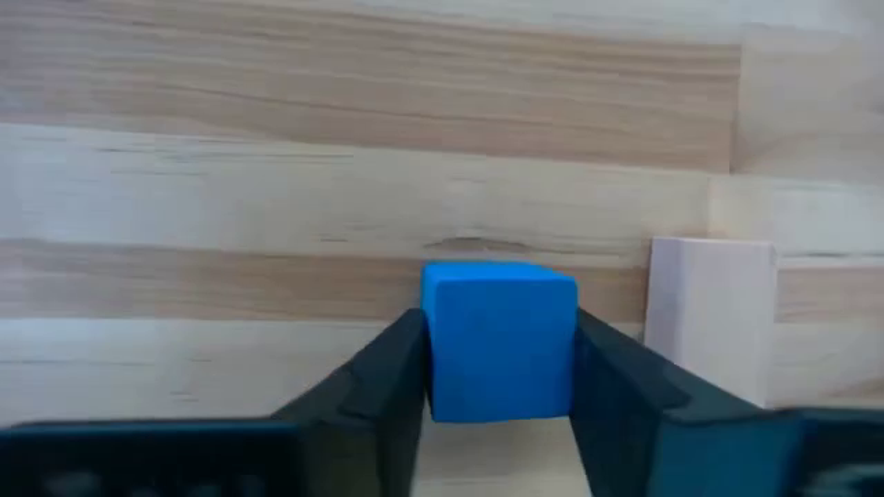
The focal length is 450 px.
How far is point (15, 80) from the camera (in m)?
0.101
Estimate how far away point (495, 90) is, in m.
0.119
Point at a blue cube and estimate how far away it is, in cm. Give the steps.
Location: (499, 340)
Edges: (430, 342), (572, 342)
Size in the image = 572 - 430 = 142 px
Physical size: about 2.9 cm
Distance = focal length * physical size / size in the image = 450 * 2.9 / 142 = 9.2 cm
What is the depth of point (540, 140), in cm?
12.2
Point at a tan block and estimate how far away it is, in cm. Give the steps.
Location: (712, 316)
Edges: (646, 318), (772, 324)
Size in the image = sqrt((772 - 646)^2 + (324 - 318)^2) = 126 px
Physical size: about 3.6 cm
Distance = focal length * physical size / size in the image = 450 * 3.6 / 126 = 12.9 cm
